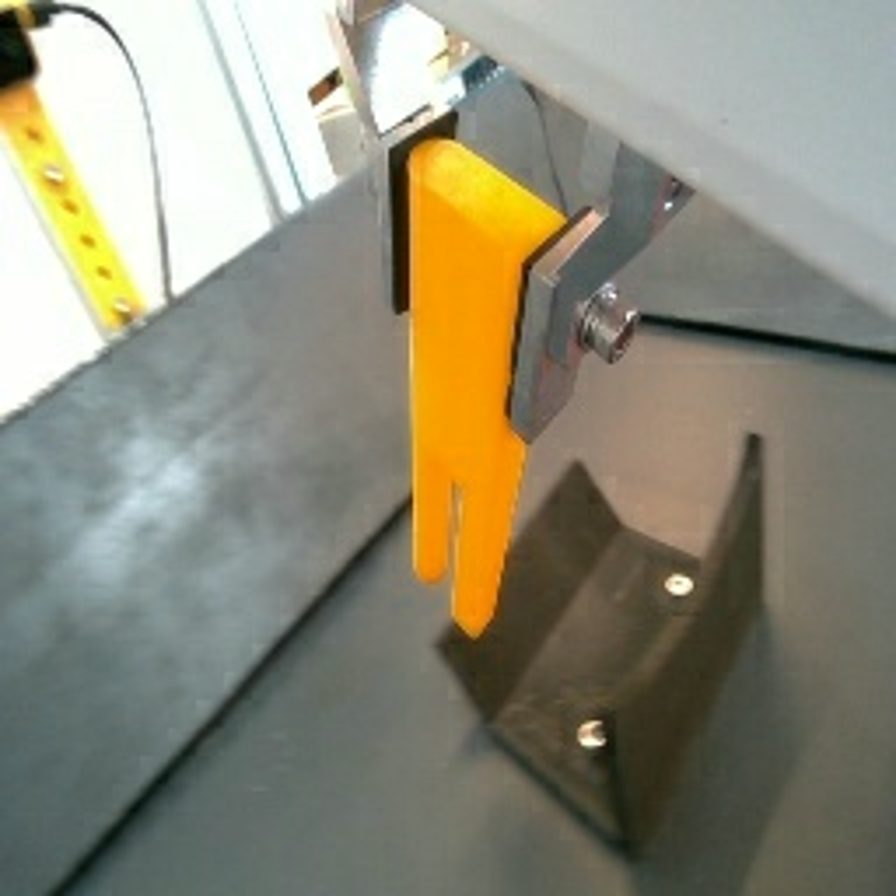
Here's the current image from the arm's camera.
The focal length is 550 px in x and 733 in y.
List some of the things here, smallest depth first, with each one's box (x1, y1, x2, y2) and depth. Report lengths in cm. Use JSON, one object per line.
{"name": "black metal channel bracket", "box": [438, 434, 763, 850], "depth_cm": 27.0}
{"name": "yellow perforated metal bar", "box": [0, 84, 147, 332], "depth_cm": 39.2}

